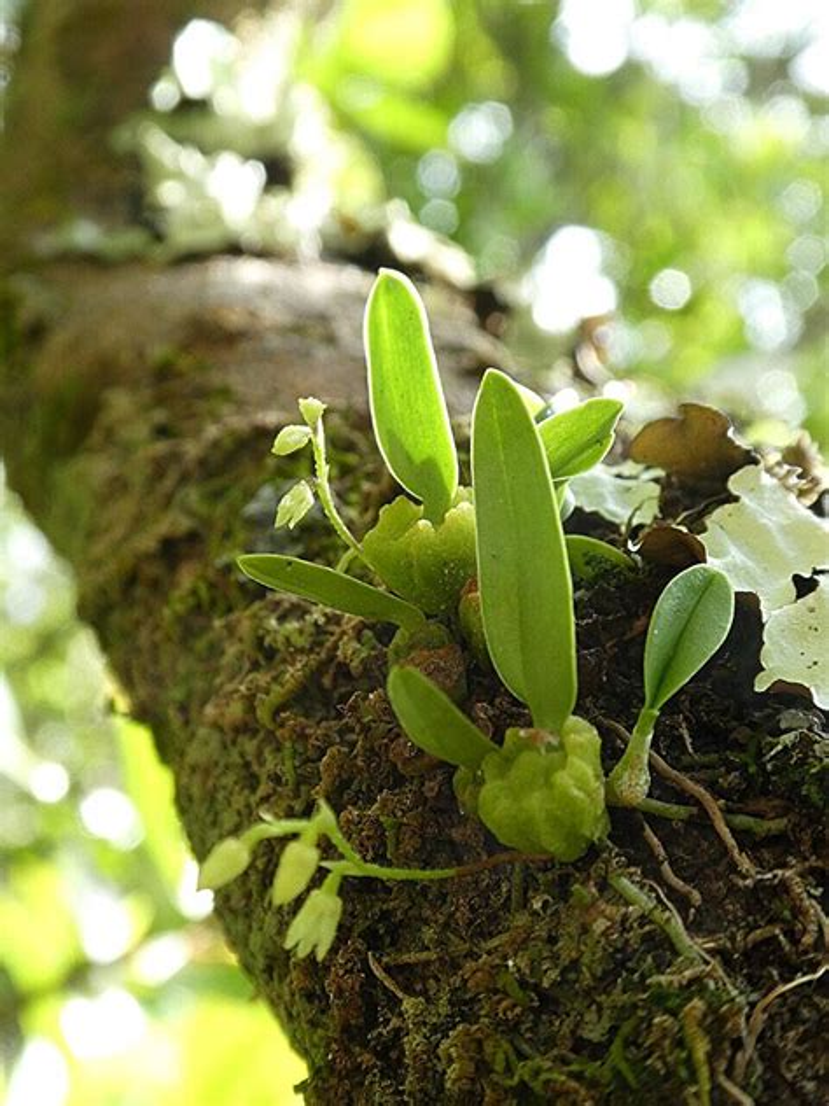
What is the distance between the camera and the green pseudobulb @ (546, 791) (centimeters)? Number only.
13.5
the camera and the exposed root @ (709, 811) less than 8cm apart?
No
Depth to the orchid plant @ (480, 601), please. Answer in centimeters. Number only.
14.7
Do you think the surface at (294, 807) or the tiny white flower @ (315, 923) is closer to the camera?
tiny white flower @ (315, 923)
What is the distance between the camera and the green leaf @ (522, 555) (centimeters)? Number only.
14.1
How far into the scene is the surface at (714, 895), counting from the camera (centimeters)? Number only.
13.8
